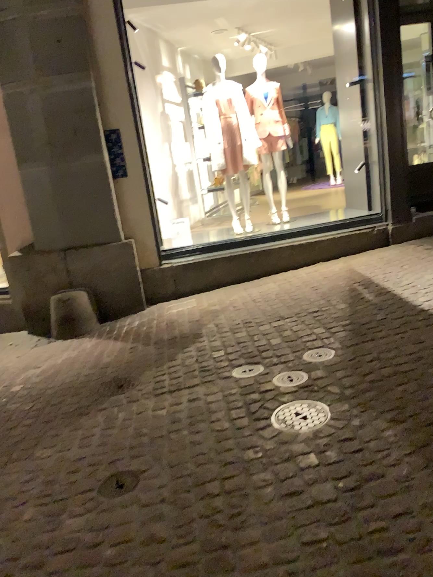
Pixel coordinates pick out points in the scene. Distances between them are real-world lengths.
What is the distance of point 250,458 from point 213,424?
1.39 ft

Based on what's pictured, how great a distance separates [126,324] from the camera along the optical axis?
4.76 metres

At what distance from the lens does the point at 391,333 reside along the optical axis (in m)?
3.35

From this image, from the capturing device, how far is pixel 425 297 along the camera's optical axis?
3800 mm

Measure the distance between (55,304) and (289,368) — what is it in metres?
2.65

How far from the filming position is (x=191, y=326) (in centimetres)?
430

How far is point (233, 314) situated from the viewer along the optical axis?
4.39 m

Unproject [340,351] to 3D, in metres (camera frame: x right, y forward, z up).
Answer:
(0.79, 3.29, -0.40)

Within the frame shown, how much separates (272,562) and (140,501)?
69 centimetres

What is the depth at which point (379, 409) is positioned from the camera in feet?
8.23

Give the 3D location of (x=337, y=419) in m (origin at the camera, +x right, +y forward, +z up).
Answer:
(0.59, 2.51, -0.64)

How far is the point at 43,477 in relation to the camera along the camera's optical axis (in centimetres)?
255

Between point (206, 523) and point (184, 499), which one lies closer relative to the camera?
point (206, 523)

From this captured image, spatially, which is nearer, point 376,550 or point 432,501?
point 376,550

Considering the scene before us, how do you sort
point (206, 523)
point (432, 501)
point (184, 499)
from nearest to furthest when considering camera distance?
point (432, 501) → point (206, 523) → point (184, 499)

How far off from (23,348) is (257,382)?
260 cm

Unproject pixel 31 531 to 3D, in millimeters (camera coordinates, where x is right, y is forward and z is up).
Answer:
(-765, 2155, -1002)

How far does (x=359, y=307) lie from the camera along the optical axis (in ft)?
13.0

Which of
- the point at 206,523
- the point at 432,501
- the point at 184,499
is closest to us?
the point at 432,501

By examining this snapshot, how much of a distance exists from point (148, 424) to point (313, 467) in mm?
1059

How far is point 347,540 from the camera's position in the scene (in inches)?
68.4

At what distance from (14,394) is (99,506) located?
1.81 m
